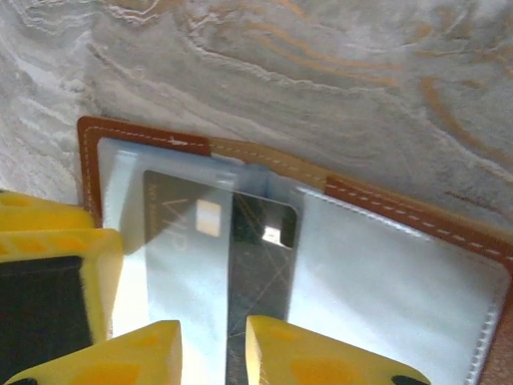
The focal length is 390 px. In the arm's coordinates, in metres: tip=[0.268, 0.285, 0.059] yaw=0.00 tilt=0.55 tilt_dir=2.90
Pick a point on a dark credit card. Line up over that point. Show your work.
Dark credit card: at (262, 278)
Where the gripper would land: (268, 274)
Error right in the image ≈ -0.002 m
Error up in the image ≈ -0.002 m
Image right, in the arm's axes = (cos(yaw), sin(yaw)) = (cos(0.00), sin(0.00)) = (1.000, 0.000)
Image up, in the arm's axes = (-sin(yaw), cos(yaw)) = (0.000, 1.000)
Move = error right × image right + error up × image up = -0.002 × (1.000, 0.000) + (-0.002) × (0.000, 1.000) = (-0.002, -0.002) m
New position = tip + move = (0.268, 0.285) + (-0.002, -0.002) = (0.266, 0.283) m
Length of the move = √((-0.002)² + (-0.002)²) = 0.003 m
Already lined up (within 0.02 m)? 0.003 < 0.02, so yes
